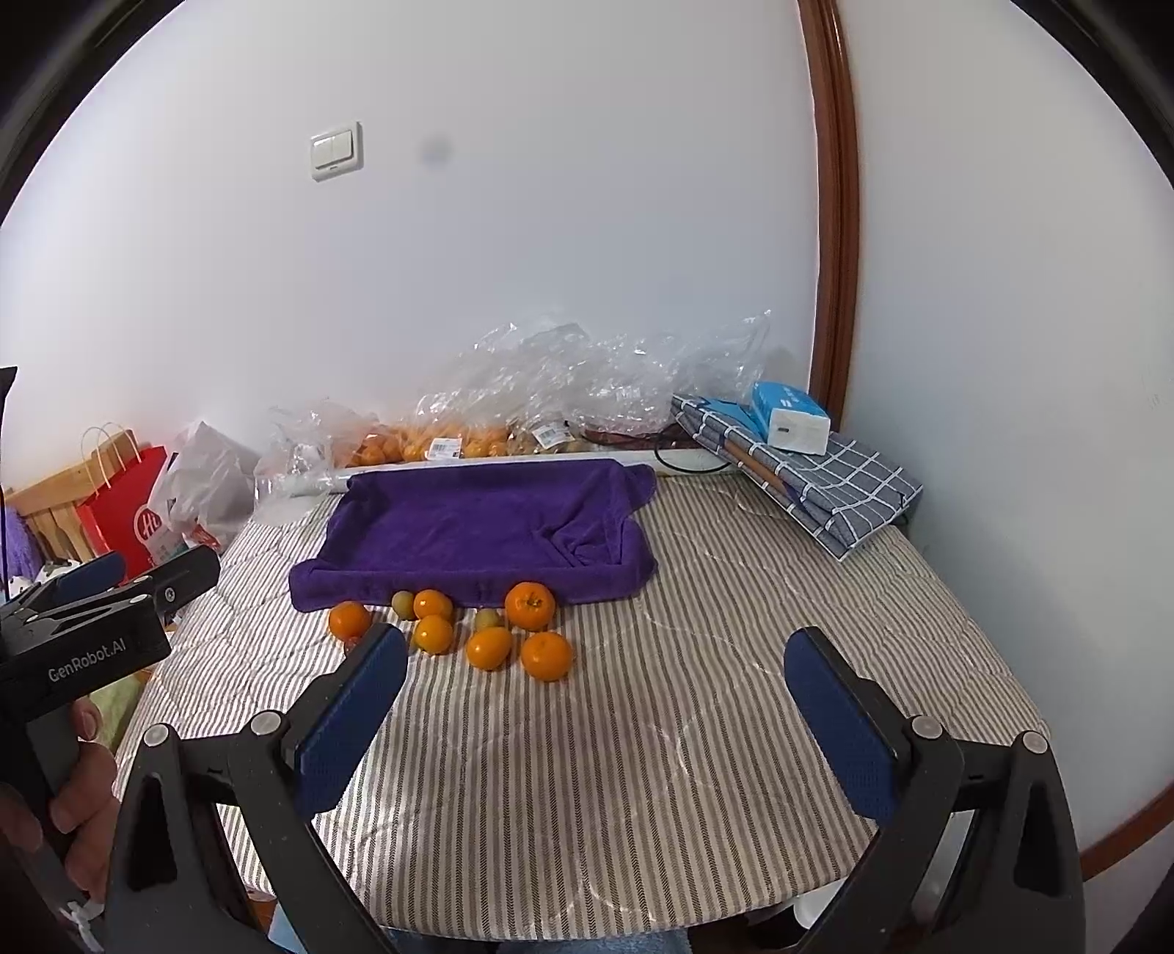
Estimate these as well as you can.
> If the grey checked cloth at (x=853, y=485) is the target, which direction of camera turn would worsen the aim, right or left?
left
> In a per-half count of items, which half's total, right or left, does the blue-white box at (x=789, y=419) not add to?
left
> Suppose the grey checked cloth at (x=853, y=485) gets nudged to the right in the picture; would it end up more centred?
no
